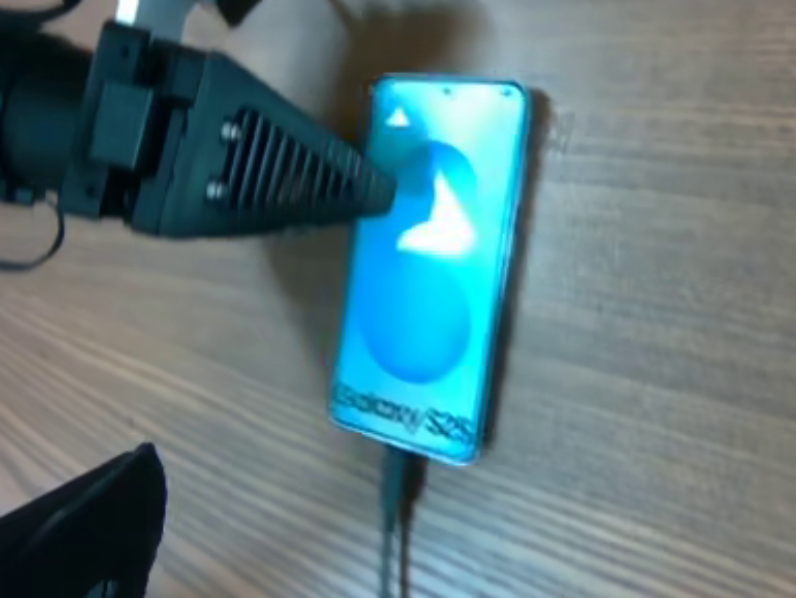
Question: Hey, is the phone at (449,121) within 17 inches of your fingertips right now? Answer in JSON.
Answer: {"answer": true}

